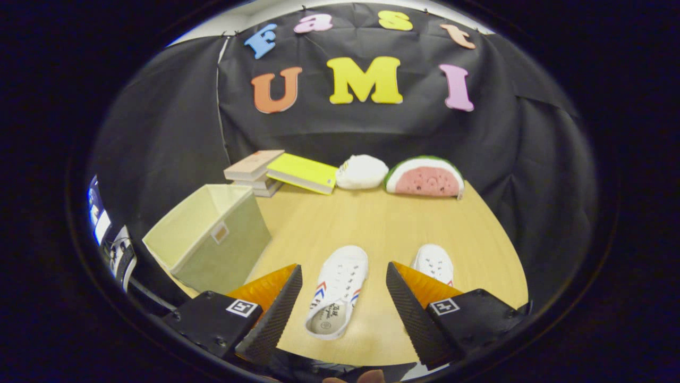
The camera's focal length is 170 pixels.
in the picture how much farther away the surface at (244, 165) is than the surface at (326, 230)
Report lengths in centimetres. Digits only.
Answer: 16.1
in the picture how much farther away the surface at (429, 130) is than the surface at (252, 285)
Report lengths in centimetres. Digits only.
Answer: 61.2
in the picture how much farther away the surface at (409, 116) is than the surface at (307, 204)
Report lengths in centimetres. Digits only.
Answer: 14.1
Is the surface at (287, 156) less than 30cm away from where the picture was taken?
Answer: No
